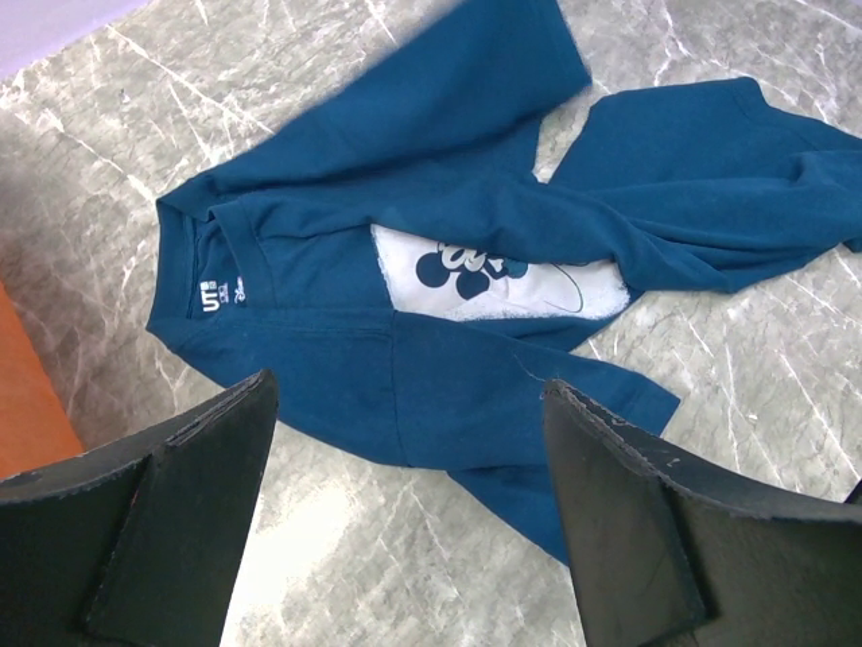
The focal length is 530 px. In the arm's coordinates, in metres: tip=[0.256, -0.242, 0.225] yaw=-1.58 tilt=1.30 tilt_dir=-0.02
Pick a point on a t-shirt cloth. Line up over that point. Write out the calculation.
T-shirt cloth: pixel (384, 256)
Spot straight below the gripper: (413, 486)
Error right in the picture ≈ -0.026 m
Error up in the picture ≈ 0.166 m
Picture right, in the arm's axes = (cos(yaw), sin(yaw)) = (cos(-1.58), sin(-1.58)) = (-0.009, -1.000)
Picture up, in the arm's axes = (-sin(yaw), cos(yaw)) = (1.000, -0.009)
Move = error right × picture right + error up × picture up = -0.026 × (-0.009, -1.000) + 0.166 × (1.000, -0.009) = (0.166, 0.025) m
New position = tip + move = (0.256, -0.242) + (0.166, 0.025) = (0.422, -0.217) m
Length of the move = √(0.166² + 0.025²) = 0.168 m
Lined up before the move (within 0.02 m)? 0.168 ≥ 0.02, so no
